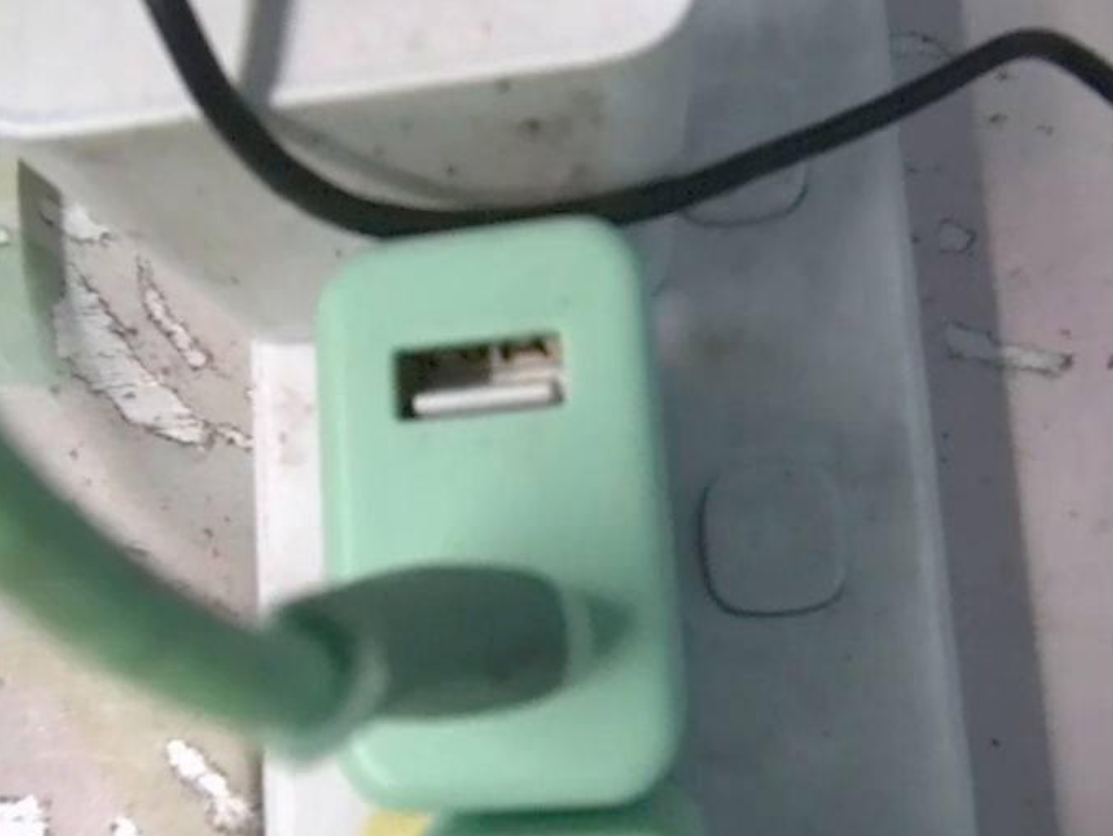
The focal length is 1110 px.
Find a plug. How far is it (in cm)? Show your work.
Position in the image: (490, 374)
Opposite edges: (326, 532), (666, 508)
Apparent size = √((666 - 326)² + (532 - 508)²) = 341 px
True size ≈ 2.4 cm
Depth = focal length × true size / apparent size = 1110 × 2.4 / 341 = 7.8 cm
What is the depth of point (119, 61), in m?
0.08
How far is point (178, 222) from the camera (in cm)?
9.4
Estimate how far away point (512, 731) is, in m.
0.08
